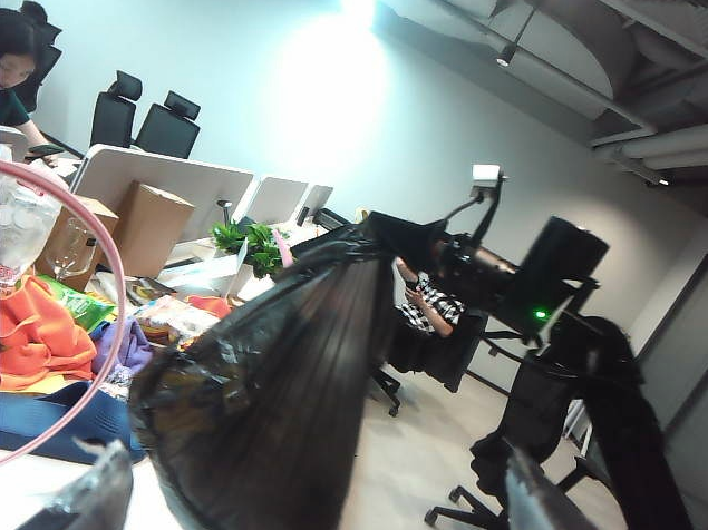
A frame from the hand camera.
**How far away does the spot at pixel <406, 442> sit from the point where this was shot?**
10.4 feet.

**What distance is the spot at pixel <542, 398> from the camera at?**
8.3 feet.

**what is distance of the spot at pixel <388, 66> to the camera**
16.0 feet.

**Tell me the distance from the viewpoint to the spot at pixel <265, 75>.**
16.0 feet.

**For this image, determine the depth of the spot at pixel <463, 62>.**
15.9 feet.

